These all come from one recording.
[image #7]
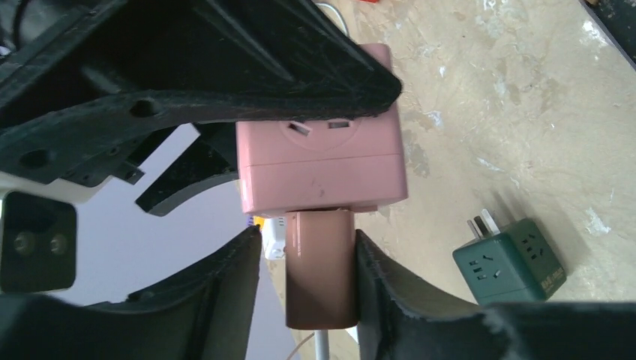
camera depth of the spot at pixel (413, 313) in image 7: 0.057 m
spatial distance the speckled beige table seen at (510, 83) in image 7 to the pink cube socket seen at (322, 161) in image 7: 0.239 m
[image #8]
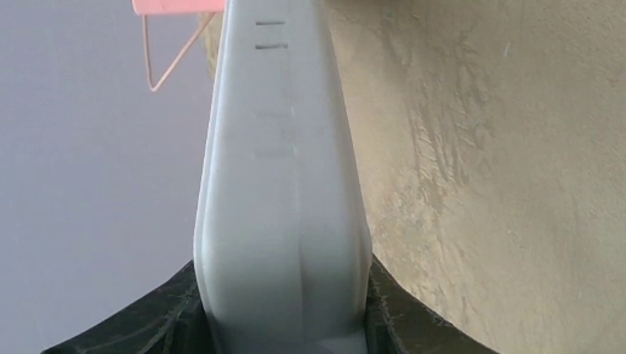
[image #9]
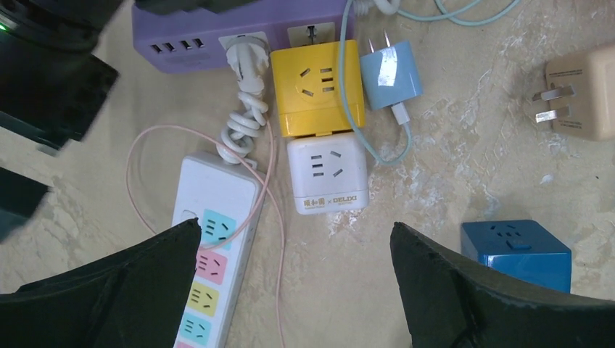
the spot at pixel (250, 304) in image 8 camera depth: 0.091 m
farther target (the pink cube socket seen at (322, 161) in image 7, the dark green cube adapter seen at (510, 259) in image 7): the dark green cube adapter
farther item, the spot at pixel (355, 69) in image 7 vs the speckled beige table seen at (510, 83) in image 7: the speckled beige table seen at (510, 83) in image 7
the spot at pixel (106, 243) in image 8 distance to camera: 0.557 m
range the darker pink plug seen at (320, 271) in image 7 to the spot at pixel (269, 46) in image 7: 0.079 m
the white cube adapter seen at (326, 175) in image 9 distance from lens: 0.227 m
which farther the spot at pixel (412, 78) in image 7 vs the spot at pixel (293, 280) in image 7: the spot at pixel (412, 78) in image 7
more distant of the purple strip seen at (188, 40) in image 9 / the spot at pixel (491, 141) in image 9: the spot at pixel (491, 141) in image 9
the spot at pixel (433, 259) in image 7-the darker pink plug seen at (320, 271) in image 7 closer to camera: the darker pink plug seen at (320, 271) in image 7
